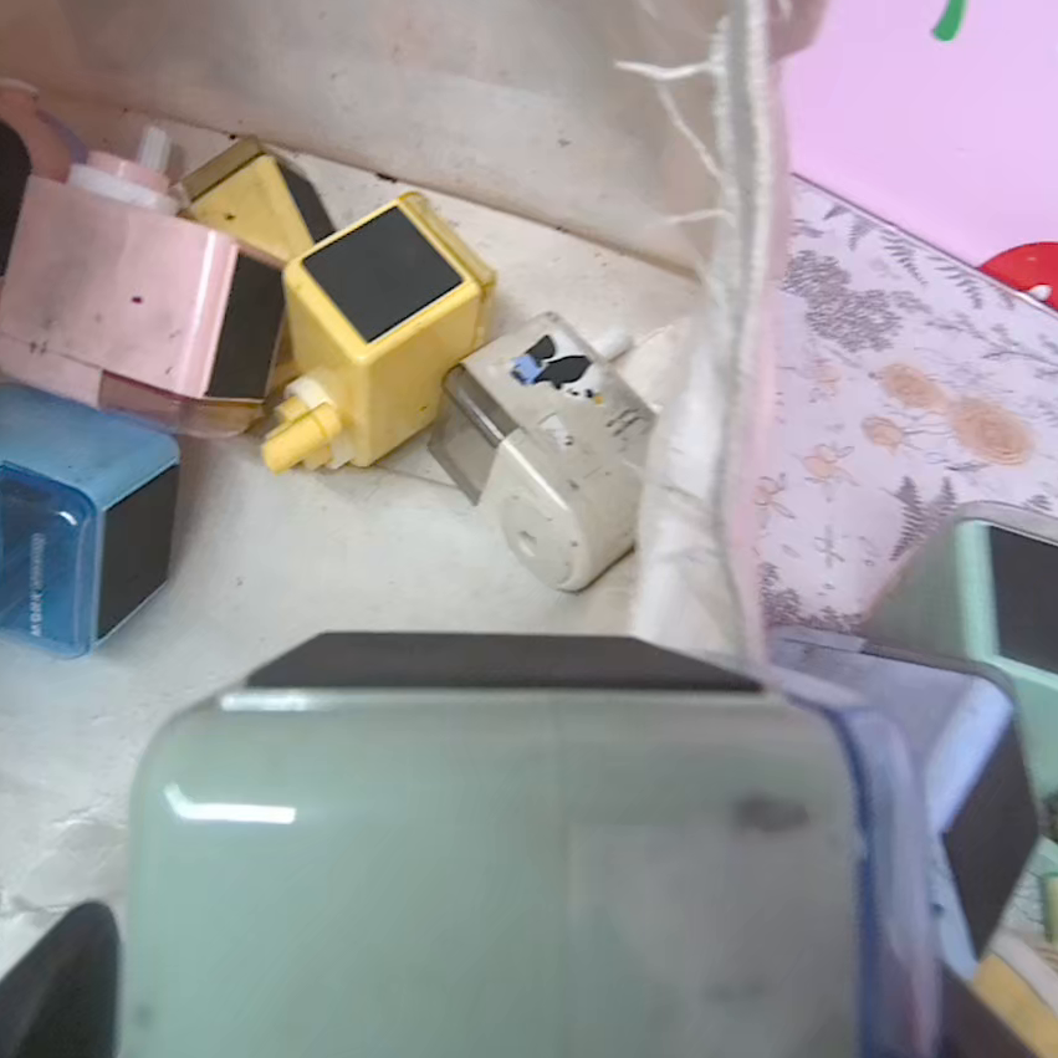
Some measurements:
Give me the range from the camera to the sage green sharpener near (1012, 592).
The camera is 246 millimetres from the sage green sharpener near (1012, 592).

Determine whether the yellow sharpener near (391, 291) is narrower than 100 millimetres.
Yes

